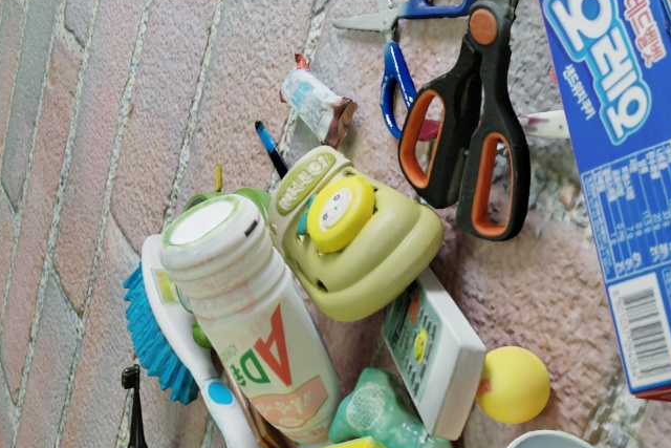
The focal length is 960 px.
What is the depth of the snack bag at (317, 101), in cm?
72.7
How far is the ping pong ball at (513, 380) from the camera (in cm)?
50.6
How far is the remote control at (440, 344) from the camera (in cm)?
55.2
